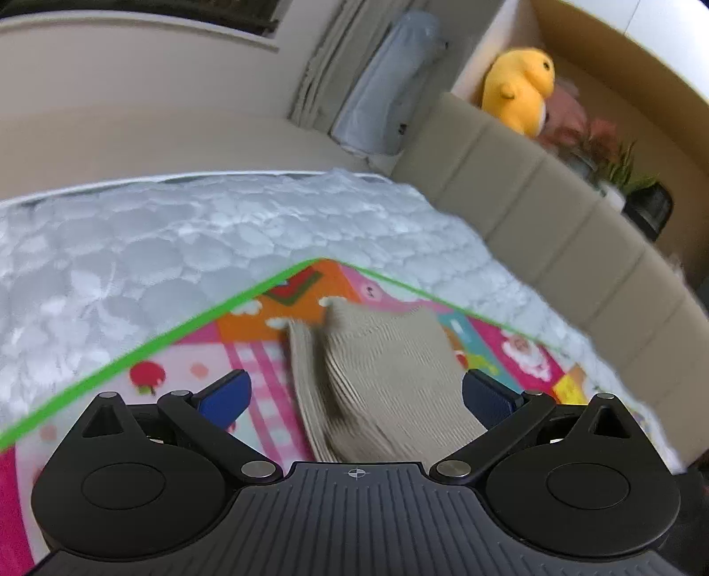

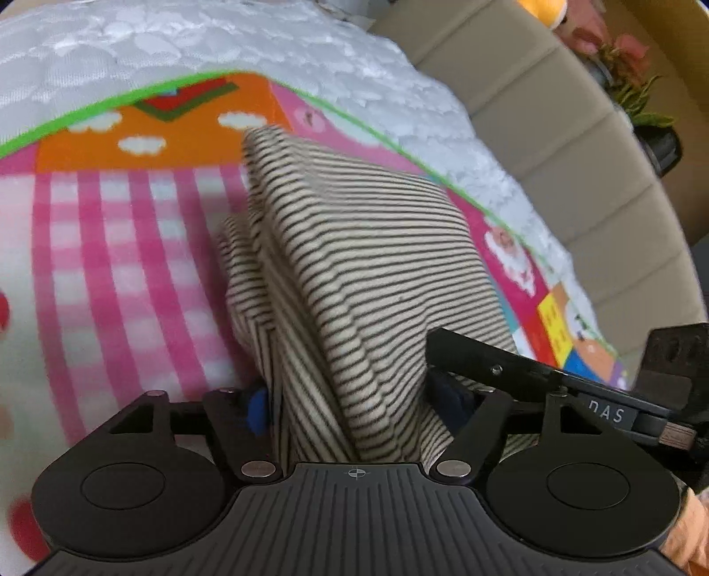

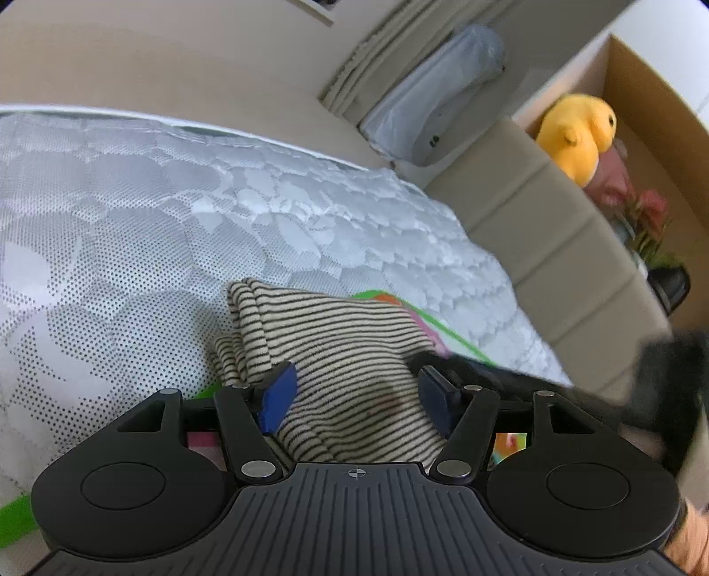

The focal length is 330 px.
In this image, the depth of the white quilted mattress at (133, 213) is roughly 19.0 cm.
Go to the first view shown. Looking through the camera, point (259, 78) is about 121.5 cm away.
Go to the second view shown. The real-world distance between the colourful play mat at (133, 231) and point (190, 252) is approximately 3.3 cm.
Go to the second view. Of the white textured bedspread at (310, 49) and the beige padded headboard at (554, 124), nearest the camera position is the white textured bedspread.
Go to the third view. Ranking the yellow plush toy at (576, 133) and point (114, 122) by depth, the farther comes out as the yellow plush toy at (576, 133).
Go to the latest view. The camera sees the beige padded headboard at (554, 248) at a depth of 72.6 cm.
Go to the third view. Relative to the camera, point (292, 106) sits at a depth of 102.3 cm.
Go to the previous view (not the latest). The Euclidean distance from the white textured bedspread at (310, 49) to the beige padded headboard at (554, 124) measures 54.2 cm.
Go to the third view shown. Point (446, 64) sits 117.8 cm from the camera.
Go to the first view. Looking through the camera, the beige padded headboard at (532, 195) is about 77.1 cm away.
